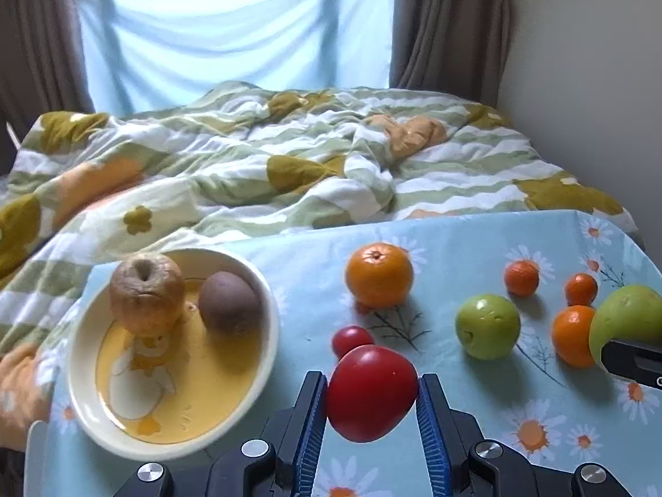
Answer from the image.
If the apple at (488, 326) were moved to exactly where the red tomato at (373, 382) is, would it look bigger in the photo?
yes
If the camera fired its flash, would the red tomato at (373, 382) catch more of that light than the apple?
yes
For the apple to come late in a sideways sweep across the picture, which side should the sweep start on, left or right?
left
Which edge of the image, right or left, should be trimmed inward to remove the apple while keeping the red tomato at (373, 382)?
right
